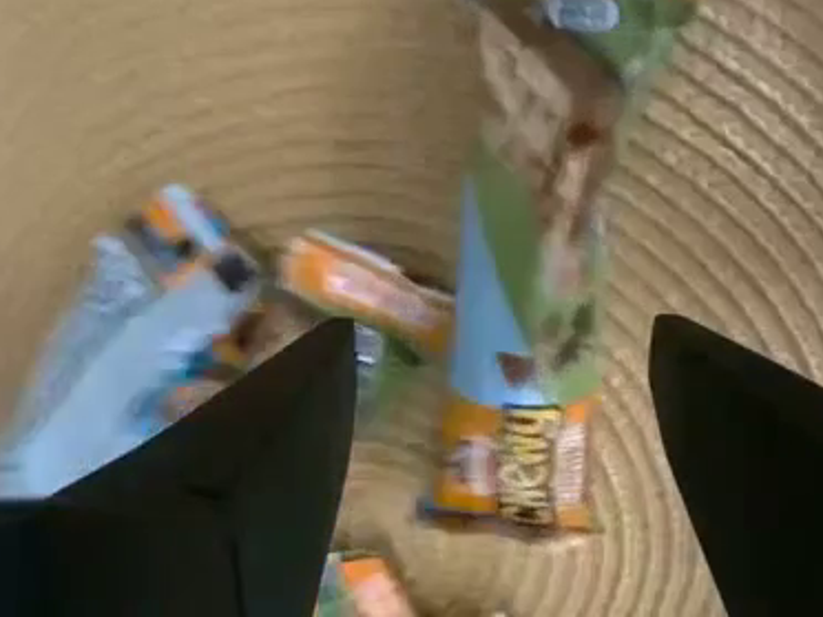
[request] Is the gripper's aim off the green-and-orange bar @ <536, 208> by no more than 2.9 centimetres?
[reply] yes
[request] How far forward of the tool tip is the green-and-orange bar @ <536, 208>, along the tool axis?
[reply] 30 millimetres
